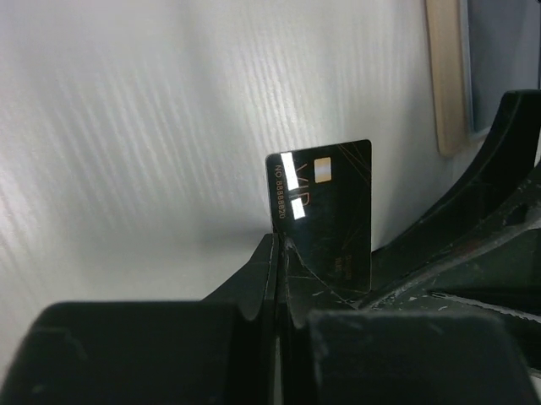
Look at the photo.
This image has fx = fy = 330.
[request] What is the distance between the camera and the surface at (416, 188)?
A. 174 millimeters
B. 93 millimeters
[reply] A
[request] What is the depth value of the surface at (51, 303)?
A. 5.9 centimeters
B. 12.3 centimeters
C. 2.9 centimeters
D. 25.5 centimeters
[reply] B
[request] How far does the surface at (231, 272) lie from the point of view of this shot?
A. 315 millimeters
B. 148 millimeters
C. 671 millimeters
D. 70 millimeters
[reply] B
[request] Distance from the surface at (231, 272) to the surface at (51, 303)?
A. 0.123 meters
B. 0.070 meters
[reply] B
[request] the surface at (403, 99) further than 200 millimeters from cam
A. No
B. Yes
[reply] A
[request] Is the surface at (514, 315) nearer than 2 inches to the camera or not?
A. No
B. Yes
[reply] A
